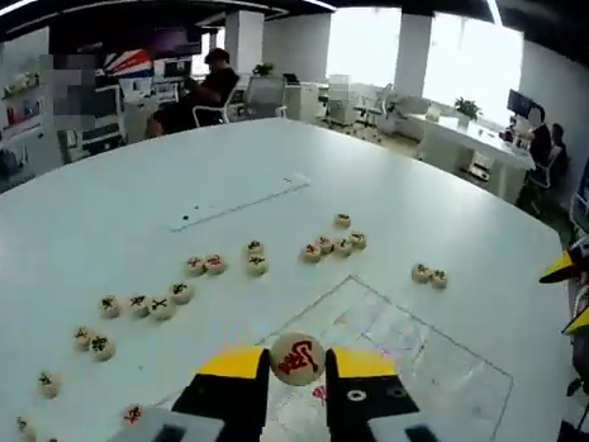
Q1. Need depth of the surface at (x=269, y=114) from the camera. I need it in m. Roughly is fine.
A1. 2.73m, roughly.

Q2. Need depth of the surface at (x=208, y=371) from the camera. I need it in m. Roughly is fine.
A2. 0.08m, roughly.

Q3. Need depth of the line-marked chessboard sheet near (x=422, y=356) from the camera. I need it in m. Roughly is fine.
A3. 0.22m, roughly.

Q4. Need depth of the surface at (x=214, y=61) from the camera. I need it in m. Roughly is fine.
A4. 2.00m, roughly.

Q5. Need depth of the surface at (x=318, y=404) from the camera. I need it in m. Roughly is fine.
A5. 0.18m, roughly.

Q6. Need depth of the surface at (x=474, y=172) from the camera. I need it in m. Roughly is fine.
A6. 3.22m, roughly.

